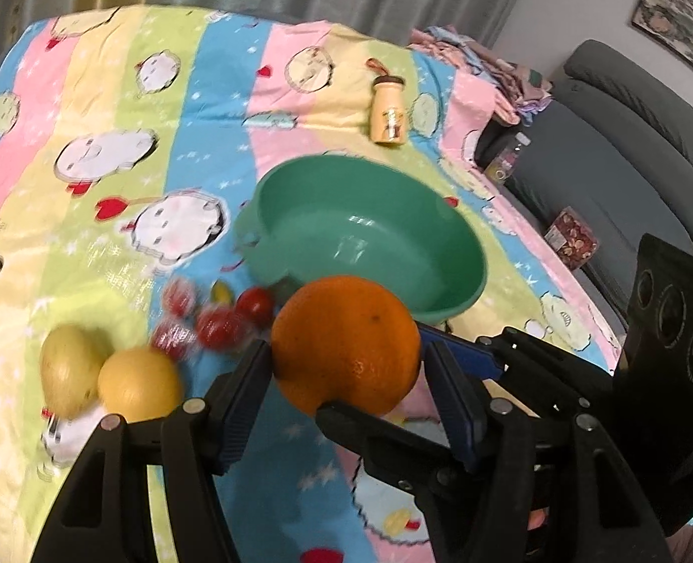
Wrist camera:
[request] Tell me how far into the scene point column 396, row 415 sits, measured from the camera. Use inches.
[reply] Roughly 8.4in.
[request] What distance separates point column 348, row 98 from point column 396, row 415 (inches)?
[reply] My estimate is 21.6in.
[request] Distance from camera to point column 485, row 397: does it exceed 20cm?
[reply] no
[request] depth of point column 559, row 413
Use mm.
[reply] Close to 108mm.
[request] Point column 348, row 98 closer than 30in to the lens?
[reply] yes
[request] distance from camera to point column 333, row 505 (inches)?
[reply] 6.2in from the camera.
